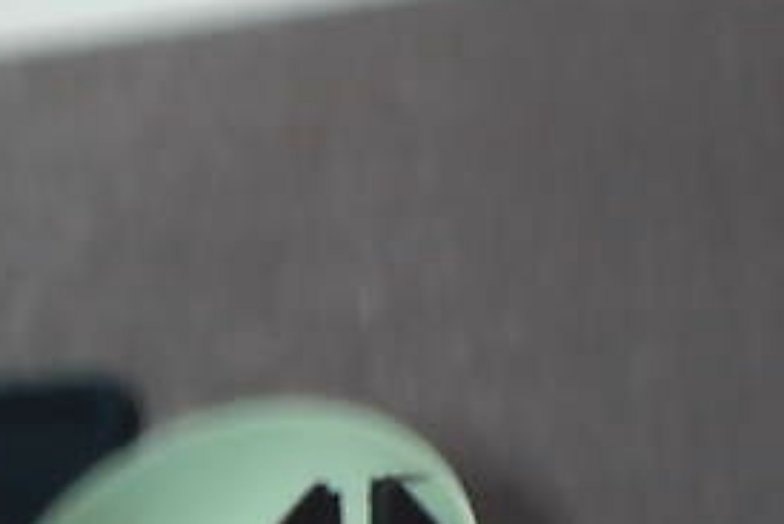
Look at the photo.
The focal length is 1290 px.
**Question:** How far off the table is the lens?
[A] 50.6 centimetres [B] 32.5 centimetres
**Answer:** [B]

